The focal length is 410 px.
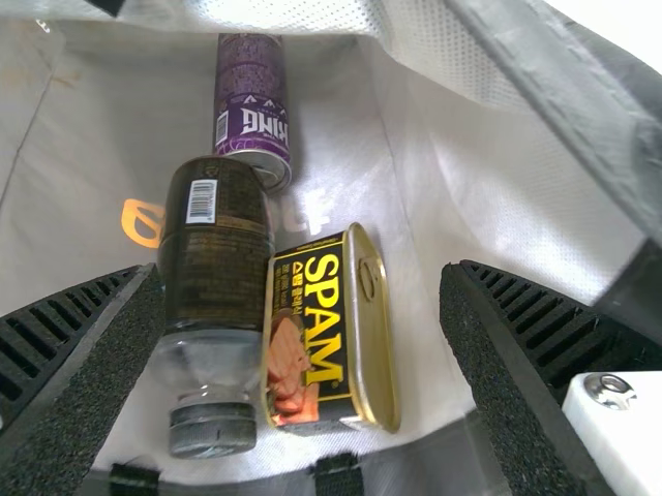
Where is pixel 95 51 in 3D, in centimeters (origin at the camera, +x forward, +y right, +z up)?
(35.0, -20.5, 17.1)

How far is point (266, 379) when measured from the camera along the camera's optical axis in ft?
0.609

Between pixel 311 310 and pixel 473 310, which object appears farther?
pixel 311 310

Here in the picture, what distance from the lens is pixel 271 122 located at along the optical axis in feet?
0.863

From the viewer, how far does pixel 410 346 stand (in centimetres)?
25.8

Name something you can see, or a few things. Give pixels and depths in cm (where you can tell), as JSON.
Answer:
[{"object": "bottle", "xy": [216, 268], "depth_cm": 20.1}, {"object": "tin", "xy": [320, 332]}, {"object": "can", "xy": [248, 98], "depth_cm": 26.4}]

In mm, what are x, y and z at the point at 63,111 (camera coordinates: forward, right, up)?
(319, -213, 108)

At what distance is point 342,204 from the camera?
0.306 meters

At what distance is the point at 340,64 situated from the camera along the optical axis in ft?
1.262

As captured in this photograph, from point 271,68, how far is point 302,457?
0.250 meters

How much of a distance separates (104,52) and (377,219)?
281 millimetres

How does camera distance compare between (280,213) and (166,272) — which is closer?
(166,272)

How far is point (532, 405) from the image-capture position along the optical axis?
0.213ft

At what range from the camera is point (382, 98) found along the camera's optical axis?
0.362m

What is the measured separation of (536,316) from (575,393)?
2.7cm

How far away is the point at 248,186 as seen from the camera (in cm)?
23.5

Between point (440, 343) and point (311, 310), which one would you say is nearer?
point (311, 310)

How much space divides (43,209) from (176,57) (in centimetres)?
18.0
